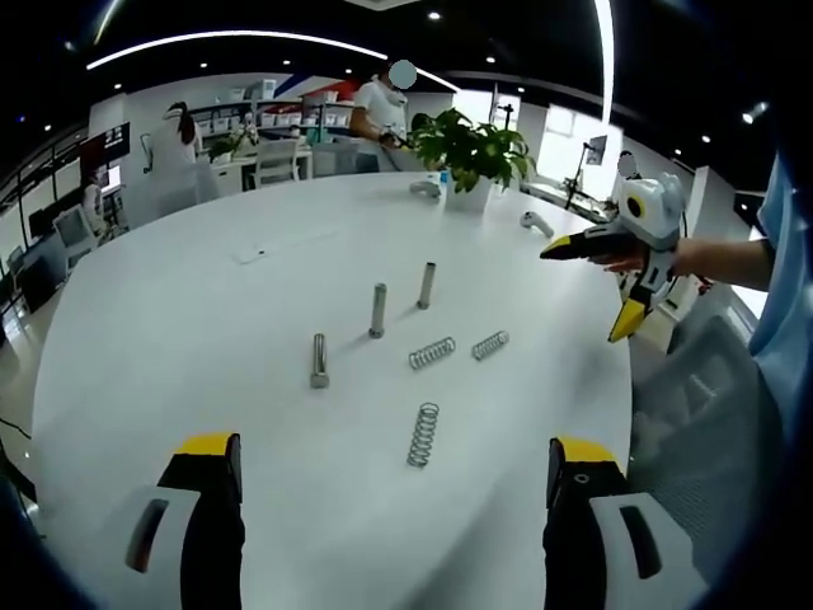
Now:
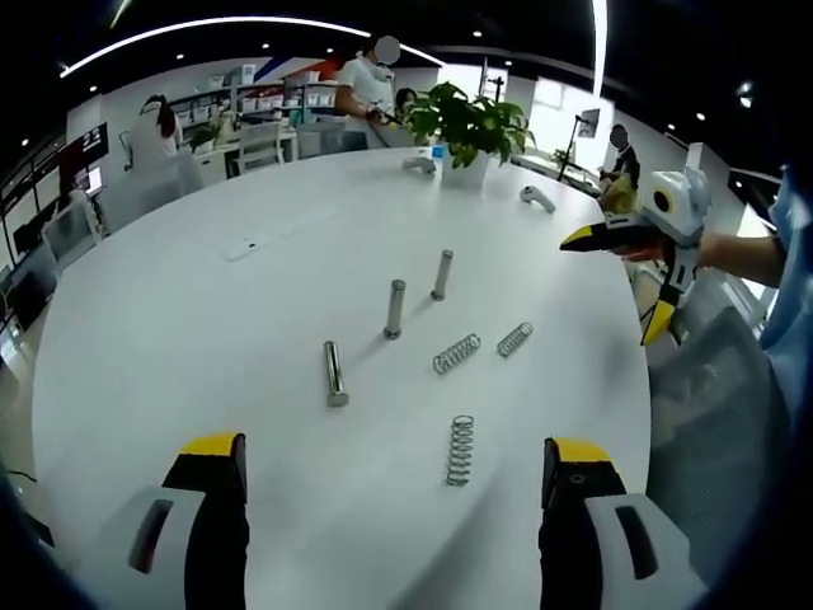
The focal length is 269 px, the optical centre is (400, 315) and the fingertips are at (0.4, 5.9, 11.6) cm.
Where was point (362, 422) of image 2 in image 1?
[340, 405]
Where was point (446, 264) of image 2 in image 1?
[430, 274]
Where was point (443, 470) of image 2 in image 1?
[408, 453]
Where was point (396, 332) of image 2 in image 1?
[380, 332]
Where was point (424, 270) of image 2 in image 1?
[415, 282]
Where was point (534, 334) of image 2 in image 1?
[510, 342]
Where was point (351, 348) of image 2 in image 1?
[337, 341]
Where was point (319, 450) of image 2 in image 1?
[297, 423]
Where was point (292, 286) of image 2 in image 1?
[293, 289]
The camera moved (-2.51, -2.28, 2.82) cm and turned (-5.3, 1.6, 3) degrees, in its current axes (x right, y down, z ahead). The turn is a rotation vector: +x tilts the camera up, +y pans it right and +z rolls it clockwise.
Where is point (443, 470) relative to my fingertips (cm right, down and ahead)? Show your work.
Match in image 1: (408, 453)
Lens distortion: too large to triangulate
Depth by eye ≈ 16.2 cm
Right of the camera ≈ 3.0 cm
Down from the camera ≈ 10.7 cm
From the fingertips = (right, down, depth) - fingertips = (3.0, 10.7, 16.2) - (0.4, 5.9, 11.6) = (2.6, 4.8, 4.6) cm
Is that point where the fingertips would close? no
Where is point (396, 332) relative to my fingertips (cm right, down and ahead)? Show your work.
Match in image 1: (380, 332)
Lens distortion: small
Without the rotation = (380, 332) rotated by (5.3, -1.6, -3) degrees = (373, 308)
Parallax in y = 308 - 332 = -24 px
Pixels from centre = 308 - 315 = -7 px
Depth = (focal length * move down - pixels from centre * move ahead) / parallax = (269 * (-2.28) - (-7) * 2.82) / (-24) = (-613.32 - (-19.74)) / (-24) = -593.58 / (-24) = 24.7 cm
Right of the camera = (x - centre x) * depth / focal length = (396 - 400) * 24.7 / 269 = -0.4 cm
Down from the camera = (y - centre y) * depth / focal length = (332 - 315) * 24.7 / 269 = 1.6 cm
From the fingertips = (right, down, depth) - fingertips = (-0.4, 1.6, 24.7) - (0.4, 5.9, 11.6) = (-0.8, -4.3, 13.1) cm
Is that point where the fingertips would close? no
